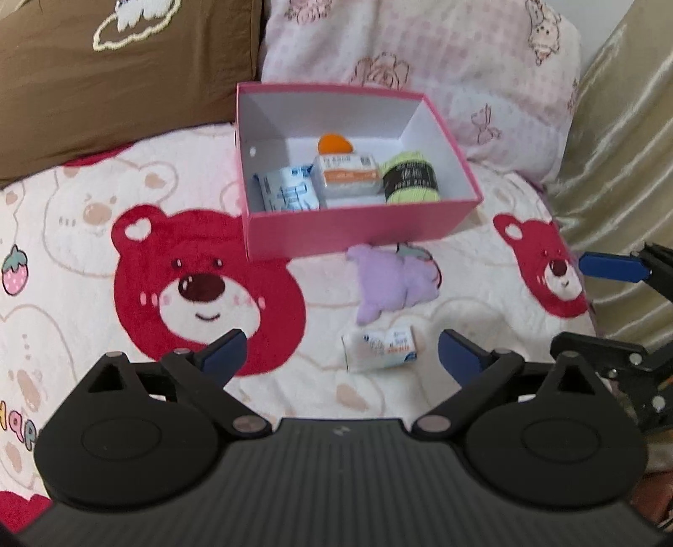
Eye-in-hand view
Regardless of apparent size in the photo, which is smaller, the small white tissue packet or the pink box at (x=358, y=229)? Answer: the small white tissue packet
The blue-and-white tissue pack doesn't move. Which way, right or left, does the purple plush toy need to travel in the image to reach it? Answer: left
Measured from the camera's view, what's the offset of the pink box at (x=358, y=229) from the orange label at (x=345, y=176) in left/right, up/down and forward/back? Answer: right by 1.3 cm, then down by 7.9 cm, then back by 6.5 cm
Image-space vertical direction of the orange ball relative to the purple plush toy: up or down? Answer: up
In the wrist camera image, which vertical direction is the blue-and-white tissue pack from the small white tissue packet? Reply with down or up. Answer: up
